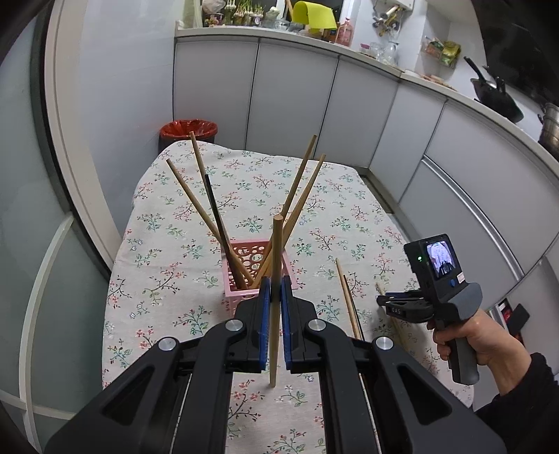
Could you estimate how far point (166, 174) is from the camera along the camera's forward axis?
1.484 feet

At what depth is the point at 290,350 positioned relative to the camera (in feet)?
0.22

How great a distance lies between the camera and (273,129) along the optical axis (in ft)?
3.44

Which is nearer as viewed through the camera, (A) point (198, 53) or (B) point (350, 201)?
(B) point (350, 201)

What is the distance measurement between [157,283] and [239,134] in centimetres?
95.4

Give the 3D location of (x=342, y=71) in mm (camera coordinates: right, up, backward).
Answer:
(342, 812, -831)

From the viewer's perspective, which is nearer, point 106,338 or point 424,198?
point 106,338

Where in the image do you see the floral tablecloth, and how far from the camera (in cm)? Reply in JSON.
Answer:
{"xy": [168, 244], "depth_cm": 34.7}

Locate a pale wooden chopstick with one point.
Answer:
(275, 297)

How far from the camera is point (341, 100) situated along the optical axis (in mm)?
955

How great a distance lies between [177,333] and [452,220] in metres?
0.99

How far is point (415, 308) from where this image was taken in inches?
8.19

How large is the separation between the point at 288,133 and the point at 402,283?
0.96m

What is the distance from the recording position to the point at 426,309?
196 millimetres

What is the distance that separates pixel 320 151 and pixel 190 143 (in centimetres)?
83.4

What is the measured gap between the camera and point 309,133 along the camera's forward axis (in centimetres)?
108.8

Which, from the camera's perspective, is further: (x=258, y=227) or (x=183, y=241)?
(x=258, y=227)

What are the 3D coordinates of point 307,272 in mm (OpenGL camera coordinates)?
(56, -71, -361)

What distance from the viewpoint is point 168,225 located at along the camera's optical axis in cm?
37.8

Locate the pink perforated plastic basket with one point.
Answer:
[261, 276]
